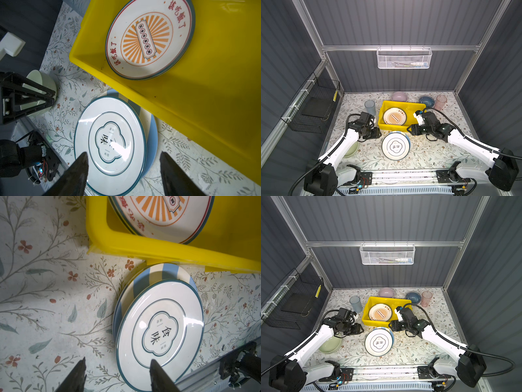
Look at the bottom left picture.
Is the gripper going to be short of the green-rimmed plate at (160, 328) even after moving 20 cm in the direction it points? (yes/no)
No
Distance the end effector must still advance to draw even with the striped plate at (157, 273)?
14.3 cm or so.
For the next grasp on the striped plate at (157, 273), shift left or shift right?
Should be right.
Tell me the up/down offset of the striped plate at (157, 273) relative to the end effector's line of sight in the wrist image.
Moving 3.4 cm up aligns it.
